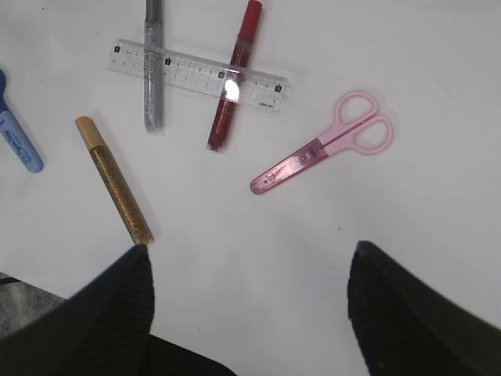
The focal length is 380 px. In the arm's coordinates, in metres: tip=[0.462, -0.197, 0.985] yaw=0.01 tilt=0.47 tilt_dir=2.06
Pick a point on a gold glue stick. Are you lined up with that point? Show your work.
Gold glue stick: pixel (120, 193)
Going straight down, the gripper lands at: (299, 201)
Offset right in the image ≈ -0.154 m
Offset up in the image ≈ 0.006 m
Image right, in the arm's axes = (cos(yaw), sin(yaw)) = (cos(0.01), sin(0.01)) = (1.000, 0.010)
Image up, in the arm's axes = (-sin(yaw), cos(yaw)) = (-0.010, 1.000)
Move = offset right × image right + offset up × image up = -0.154 × (1.000, 0.010) + 0.006 × (-0.010, 1.000) = (-0.154, 0.004) m
Goal = tip + move = (0.462, -0.197) + (-0.154, 0.004) = (0.308, -0.193) m
Distance to move = √((-0.154)² + 0.004²) = 0.154 m
Lined up (within 0.02 m)? 0.154 ≥ 0.02, so no
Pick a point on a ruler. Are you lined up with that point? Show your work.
Ruler: pixel (254, 89)
Going straight down, the gripper lands at: (299, 201)
Offset right in the image ≈ -0.035 m
Offset up in the image ≈ 0.092 m
Image right, in the arm's axes = (cos(yaw), sin(yaw)) = (cos(0.01), sin(0.01)) = (1.000, 0.010)
Image up, in the arm's axes = (-sin(yaw), cos(yaw)) = (-0.010, 1.000)
Move = offset right × image right + offset up × image up = -0.035 × (1.000, 0.010) + 0.092 × (-0.010, 1.000) = (-0.036, 0.092) m
Goal = tip + move = (0.462, -0.197) + (-0.036, 0.092) = (0.426, -0.105) m
Distance to move = √((-0.036)² + 0.092²) = 0.099 m
Lined up (within 0.02 m)? 0.099 ≥ 0.02, so no
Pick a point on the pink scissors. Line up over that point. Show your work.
Pink scissors: pixel (338, 139)
Going straight down, the gripper lands at: (299, 201)
Offset right in the image ≈ 0.033 m
Offset up in the image ≈ 0.052 m
Image right, in the arm's axes = (cos(yaw), sin(yaw)) = (cos(0.01), sin(0.01)) = (1.000, 0.010)
Image up, in the arm's axes = (-sin(yaw), cos(yaw)) = (-0.010, 1.000)
Move = offset right × image right + offset up × image up = 0.033 × (1.000, 0.010) + 0.052 × (-0.010, 1.000) = (0.032, 0.052) m
Goal = tip + move = (0.462, -0.197) + (0.032, 0.052) = (0.494, -0.145) m
Distance to move = √(0.032² + 0.052²) = 0.061 m
Lined up before moving (within 0.02 m)? 0.061 ≥ 0.02, so no
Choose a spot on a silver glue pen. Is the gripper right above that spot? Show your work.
Silver glue pen: pixel (153, 33)
Going straight down, the gripper lands at: (299, 201)
Offset right in the image ≈ -0.128 m
Offset up in the image ≈ 0.147 m
Image right, in the arm's axes = (cos(yaw), sin(yaw)) = (cos(0.01), sin(0.01)) = (1.000, 0.010)
Image up, in the arm's axes = (-sin(yaw), cos(yaw)) = (-0.010, 1.000)
Move = offset right × image right + offset up × image up = -0.128 × (1.000, 0.010) + 0.147 × (-0.010, 1.000) = (-0.129, 0.146) m
Goal = tip + move = (0.462, -0.197) + (-0.129, 0.146) = (0.333, -0.051) m
Distance to move = √((-0.129)² + 0.146²) = 0.195 m
Lined up (within 0.02 m)? 0.195 ≥ 0.02, so no
